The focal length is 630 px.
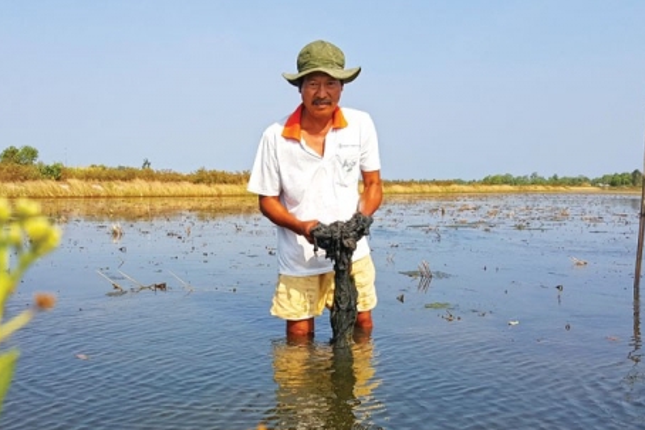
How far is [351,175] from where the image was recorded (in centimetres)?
544

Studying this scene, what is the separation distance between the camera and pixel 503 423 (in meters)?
4.20

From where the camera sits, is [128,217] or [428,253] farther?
[128,217]

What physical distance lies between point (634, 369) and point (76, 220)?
19509mm

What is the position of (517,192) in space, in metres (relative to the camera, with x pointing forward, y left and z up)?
(73.06, -22.20, 2.54)

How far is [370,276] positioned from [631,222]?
24.2 m

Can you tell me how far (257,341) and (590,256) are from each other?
10915 millimetres

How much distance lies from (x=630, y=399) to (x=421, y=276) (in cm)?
653

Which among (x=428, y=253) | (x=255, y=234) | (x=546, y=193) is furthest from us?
(x=546, y=193)

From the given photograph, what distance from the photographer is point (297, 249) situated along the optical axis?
5398 mm

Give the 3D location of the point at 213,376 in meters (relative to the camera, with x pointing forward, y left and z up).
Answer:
(5.07, 0.89, -1.33)

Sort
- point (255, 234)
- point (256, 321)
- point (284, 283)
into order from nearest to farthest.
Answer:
point (284, 283) → point (256, 321) → point (255, 234)

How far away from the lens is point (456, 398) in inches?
184

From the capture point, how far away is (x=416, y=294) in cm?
961

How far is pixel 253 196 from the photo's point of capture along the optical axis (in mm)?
47655

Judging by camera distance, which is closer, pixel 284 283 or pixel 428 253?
pixel 284 283

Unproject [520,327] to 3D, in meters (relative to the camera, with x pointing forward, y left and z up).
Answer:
(7.37, -2.29, -1.30)

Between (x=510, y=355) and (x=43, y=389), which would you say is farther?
(x=510, y=355)

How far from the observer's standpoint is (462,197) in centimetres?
5309

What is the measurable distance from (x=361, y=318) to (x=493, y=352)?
1.33 meters

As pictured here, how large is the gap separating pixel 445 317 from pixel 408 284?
2.72 metres

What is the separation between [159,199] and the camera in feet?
135

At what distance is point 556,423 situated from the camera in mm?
4216
